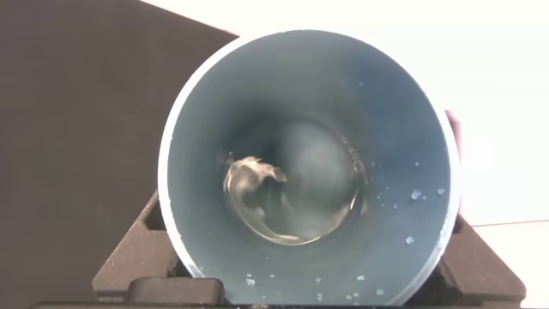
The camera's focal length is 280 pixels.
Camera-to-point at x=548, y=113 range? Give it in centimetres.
~39.4 cm
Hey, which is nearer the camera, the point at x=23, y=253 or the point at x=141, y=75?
the point at x=23, y=253
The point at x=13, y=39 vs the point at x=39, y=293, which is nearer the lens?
the point at x=39, y=293
